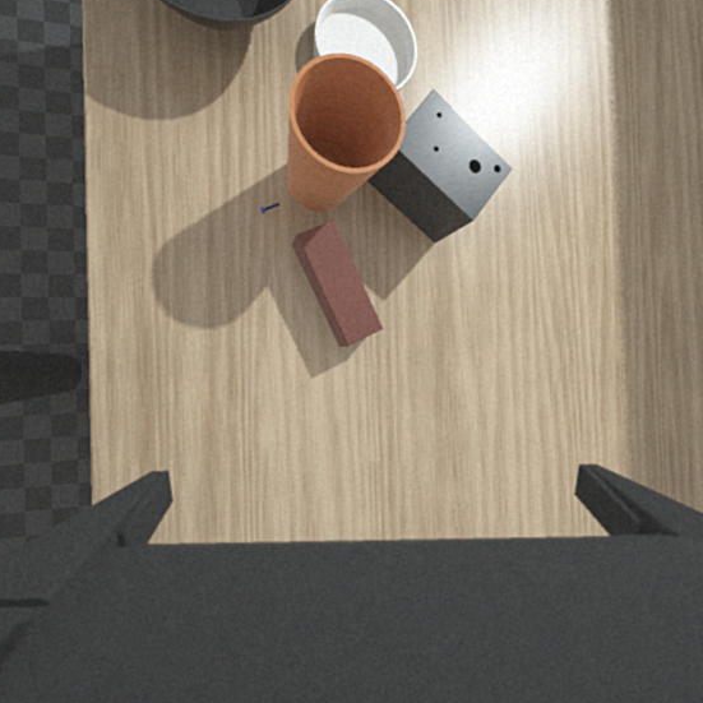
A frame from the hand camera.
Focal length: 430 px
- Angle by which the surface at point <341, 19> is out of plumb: 90°
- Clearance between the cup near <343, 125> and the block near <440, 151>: 0.9 cm
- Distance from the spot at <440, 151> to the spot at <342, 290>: 13.5 cm
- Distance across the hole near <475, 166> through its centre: 1.2 cm
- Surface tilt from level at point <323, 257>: 0°
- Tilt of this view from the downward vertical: 15°
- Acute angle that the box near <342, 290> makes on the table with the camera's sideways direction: 64°
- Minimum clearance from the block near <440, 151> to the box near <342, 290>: 6.3 cm
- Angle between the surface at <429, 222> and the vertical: 0°
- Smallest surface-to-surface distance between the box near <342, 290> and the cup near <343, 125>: 1.4 cm
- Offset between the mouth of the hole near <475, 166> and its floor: 1.2 cm
